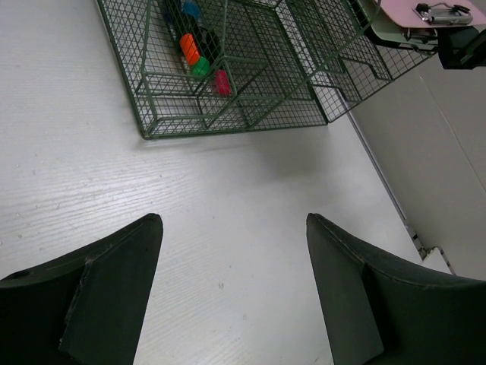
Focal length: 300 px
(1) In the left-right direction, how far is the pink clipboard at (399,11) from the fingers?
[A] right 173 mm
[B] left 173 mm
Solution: A
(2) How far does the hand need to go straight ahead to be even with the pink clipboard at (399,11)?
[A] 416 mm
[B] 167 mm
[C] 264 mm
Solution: C
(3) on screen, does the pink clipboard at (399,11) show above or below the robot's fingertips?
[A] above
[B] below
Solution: A
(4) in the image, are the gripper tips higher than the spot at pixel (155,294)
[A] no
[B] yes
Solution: B
